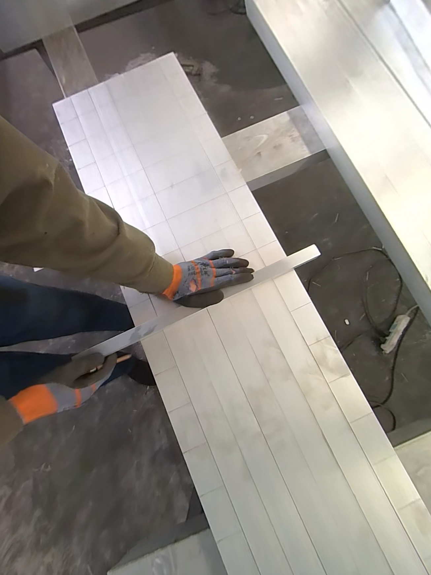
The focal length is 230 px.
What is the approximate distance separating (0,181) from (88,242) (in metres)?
0.110

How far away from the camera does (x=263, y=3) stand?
25.36 inches

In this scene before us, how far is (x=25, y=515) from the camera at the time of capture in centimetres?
100.6

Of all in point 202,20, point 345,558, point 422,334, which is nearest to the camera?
point 345,558

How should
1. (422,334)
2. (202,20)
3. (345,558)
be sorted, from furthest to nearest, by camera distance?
(202,20)
(422,334)
(345,558)

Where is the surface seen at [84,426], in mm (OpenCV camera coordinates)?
(-602, 643, 1081)

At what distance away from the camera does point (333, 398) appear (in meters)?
0.441

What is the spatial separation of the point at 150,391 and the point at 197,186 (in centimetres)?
94.6

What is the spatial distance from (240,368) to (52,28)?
47.06 inches

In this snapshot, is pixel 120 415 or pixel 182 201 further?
pixel 120 415

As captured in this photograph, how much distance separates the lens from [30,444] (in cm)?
107.2

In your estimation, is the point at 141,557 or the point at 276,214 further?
the point at 276,214

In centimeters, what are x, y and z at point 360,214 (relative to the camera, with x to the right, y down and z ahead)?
(74.3, -37.4, 120.1)

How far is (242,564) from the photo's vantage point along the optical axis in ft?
1.307

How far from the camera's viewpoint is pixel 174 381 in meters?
0.460

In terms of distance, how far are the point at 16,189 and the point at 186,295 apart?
27.6 cm

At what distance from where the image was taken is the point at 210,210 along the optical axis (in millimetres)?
527

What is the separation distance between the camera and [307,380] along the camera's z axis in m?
0.449

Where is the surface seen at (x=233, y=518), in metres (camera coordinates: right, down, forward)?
(0.032, 0.405, 0.411)

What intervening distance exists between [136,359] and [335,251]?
109.5 centimetres

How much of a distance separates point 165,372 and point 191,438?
12.7 cm

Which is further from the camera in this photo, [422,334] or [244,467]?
[422,334]

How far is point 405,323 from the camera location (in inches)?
41.90
